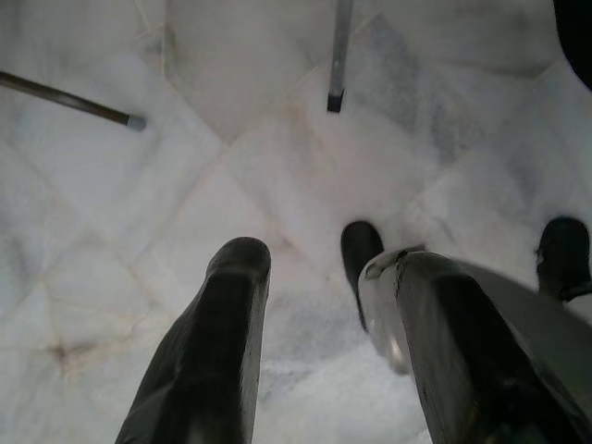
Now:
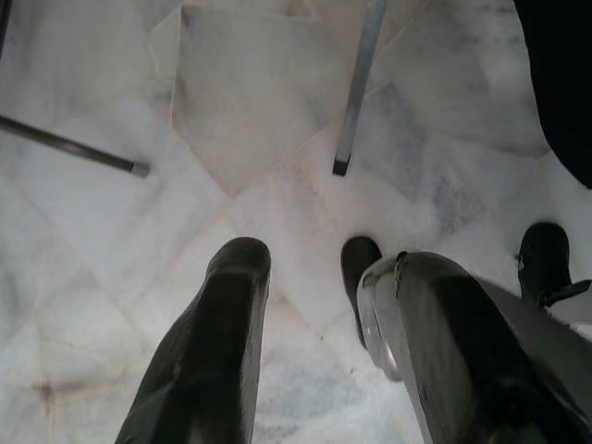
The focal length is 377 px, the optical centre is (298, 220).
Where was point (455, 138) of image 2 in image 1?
[449, 65]
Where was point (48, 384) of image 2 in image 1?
[61, 345]
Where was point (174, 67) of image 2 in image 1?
[162, 19]
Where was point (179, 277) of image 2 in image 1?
[182, 228]
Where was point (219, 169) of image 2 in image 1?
[214, 117]
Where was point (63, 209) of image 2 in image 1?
[63, 170]
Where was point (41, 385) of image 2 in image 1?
[54, 347]
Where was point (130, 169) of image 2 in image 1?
[126, 122]
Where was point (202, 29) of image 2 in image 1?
out of view
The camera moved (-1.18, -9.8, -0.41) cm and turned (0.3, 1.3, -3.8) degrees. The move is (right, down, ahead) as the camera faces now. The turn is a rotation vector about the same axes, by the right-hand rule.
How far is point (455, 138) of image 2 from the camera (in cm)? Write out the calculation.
Match in image 1: (449, 65)
Lens distortion: small
Without the rotation = (449, 65) rotated by (-0.3, -1.3, 3.8) degrees = (449, 79)
Disparity in y = 79 − 138 = -59 px
Pixels from centre = 79 − 220 = -141 px
Depth = (focal length × move down − pixels from centre × move ahead) ÷ disparity = (377 × (-9.8) − (-141) × (-0.41)) ÷ (-59) = (-3694.6 − 57.81) ÷ (-59) = -3752.41 ÷ (-59) = 63.6 cm
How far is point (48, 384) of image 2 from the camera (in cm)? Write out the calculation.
Match in image 1: (61, 345)
Lens distortion: small
Without the rotation = (61, 345) rotated by (-0.3, -1.3, 3.8) degrees = (40, 333)
Disparity in y = 333 − 384 = -51 px
Pixels from centre = 333 − 220 = 113 px
Depth = (focal length × move down − pixels from centre × move ahead) ÷ disparity = (377 × (-9.8) − 113 × (-0.41)) ÷ (-51) = (-3694.6 − (-46.33)) ÷ (-51) = -3648.27 ÷ (-51) = 71.5 cm
